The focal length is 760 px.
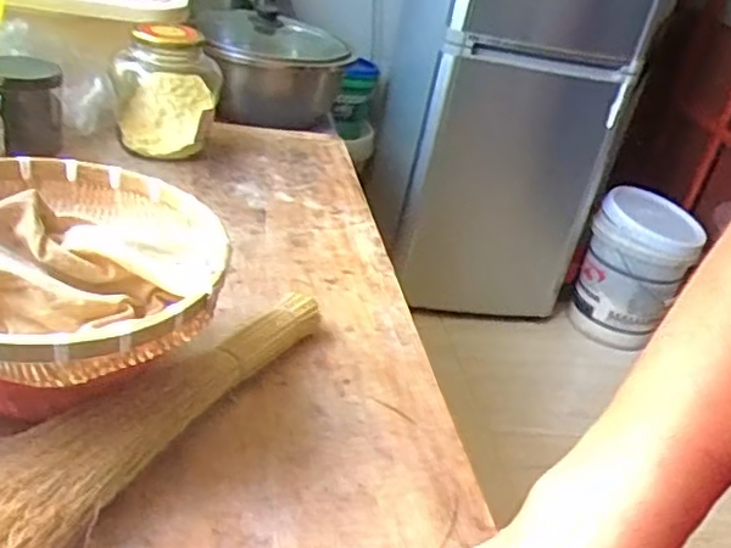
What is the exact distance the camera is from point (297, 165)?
97.9 centimetres

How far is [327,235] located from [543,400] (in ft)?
4.994

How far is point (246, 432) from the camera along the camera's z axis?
1.737 ft

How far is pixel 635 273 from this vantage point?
7.406ft

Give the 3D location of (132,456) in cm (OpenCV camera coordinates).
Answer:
(-13.7, 10.7, 44.4)

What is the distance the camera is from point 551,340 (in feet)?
7.786

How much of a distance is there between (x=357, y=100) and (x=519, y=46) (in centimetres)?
60.1

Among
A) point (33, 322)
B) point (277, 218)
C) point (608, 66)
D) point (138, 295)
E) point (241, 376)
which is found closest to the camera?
point (33, 322)

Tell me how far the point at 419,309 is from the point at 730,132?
3.429 ft

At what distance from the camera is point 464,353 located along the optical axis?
2.215 m

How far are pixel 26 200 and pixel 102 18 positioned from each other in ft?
1.828

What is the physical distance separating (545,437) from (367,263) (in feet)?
4.255

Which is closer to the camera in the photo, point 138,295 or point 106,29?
point 138,295

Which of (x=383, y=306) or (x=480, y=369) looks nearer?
(x=383, y=306)

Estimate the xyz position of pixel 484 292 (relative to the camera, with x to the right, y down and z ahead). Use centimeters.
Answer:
(35.9, 5.7, 228.9)

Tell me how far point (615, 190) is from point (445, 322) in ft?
2.197

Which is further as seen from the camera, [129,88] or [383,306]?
[129,88]

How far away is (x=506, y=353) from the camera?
2286mm

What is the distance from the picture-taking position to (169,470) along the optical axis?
491 millimetres

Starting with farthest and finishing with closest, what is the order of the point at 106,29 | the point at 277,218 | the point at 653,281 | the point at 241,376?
the point at 653,281 → the point at 106,29 → the point at 277,218 → the point at 241,376

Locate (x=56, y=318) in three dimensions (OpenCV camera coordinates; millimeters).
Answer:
(-182, 26, 447)

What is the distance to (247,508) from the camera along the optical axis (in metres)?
0.467

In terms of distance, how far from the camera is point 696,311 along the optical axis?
0.282 m
